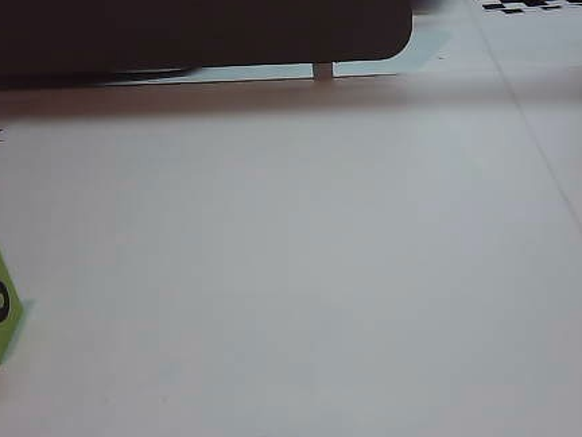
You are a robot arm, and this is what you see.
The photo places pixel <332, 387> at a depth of 11.9 inches.
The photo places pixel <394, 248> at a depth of 15.8 inches.
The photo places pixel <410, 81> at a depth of 27.0 inches.
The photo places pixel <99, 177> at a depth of 21.3 inches.
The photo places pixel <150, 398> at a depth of 12.3 inches.
